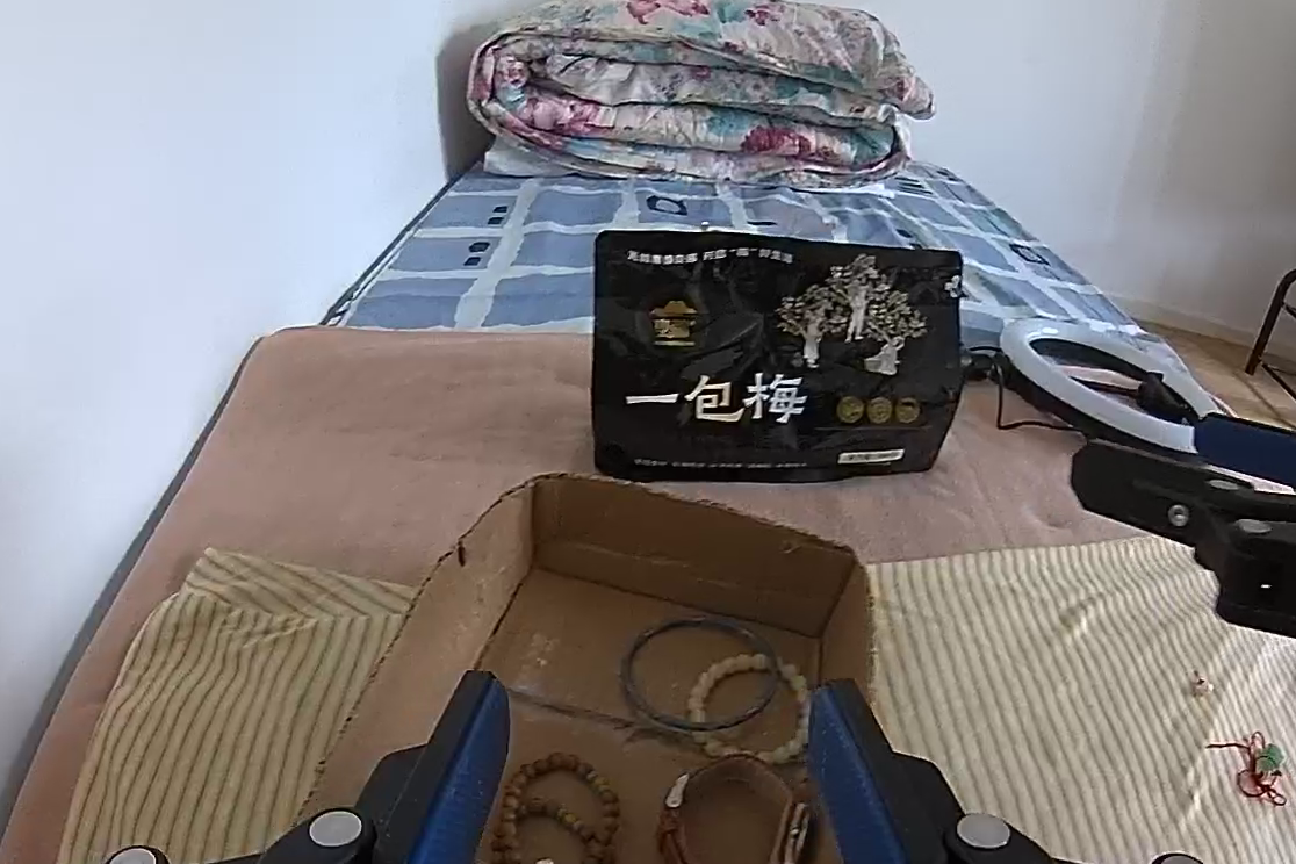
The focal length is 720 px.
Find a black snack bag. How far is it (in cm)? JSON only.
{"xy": [774, 359], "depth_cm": 42.7}
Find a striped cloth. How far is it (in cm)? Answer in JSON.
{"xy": [1023, 661], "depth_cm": 34.6}
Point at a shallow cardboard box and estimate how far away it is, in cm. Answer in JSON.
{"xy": [837, 614], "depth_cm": 32.6}
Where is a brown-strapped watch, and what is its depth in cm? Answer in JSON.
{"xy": [733, 835], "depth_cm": 26.3}
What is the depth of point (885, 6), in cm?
124.0
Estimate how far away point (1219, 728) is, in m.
0.30
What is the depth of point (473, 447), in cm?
46.1
